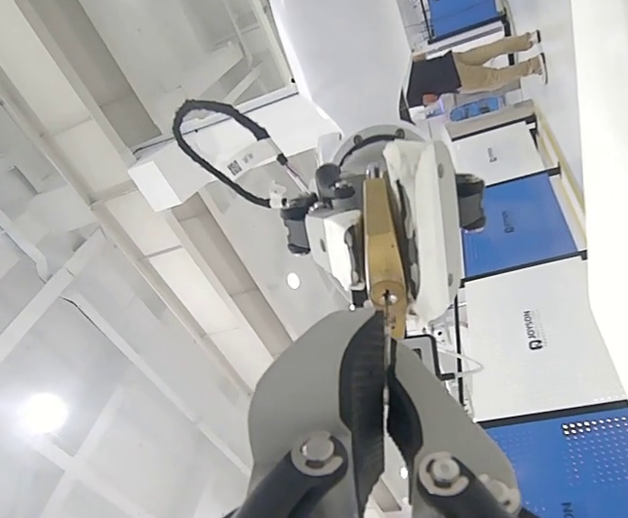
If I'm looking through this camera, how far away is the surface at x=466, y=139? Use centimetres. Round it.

536

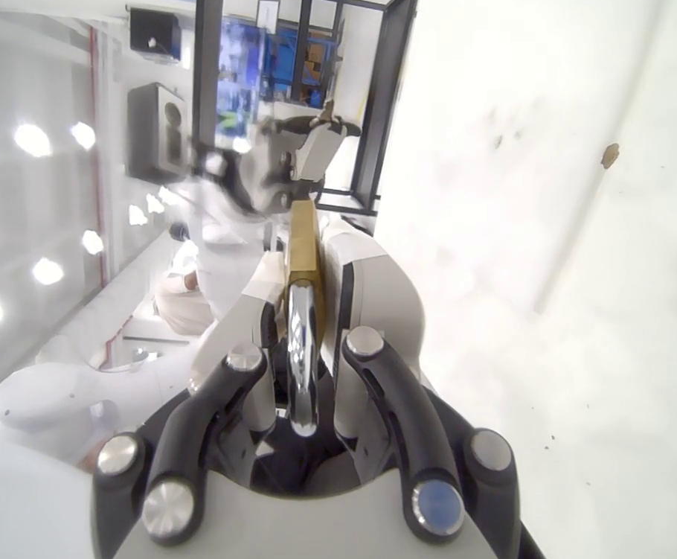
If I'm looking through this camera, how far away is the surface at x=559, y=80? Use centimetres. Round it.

25

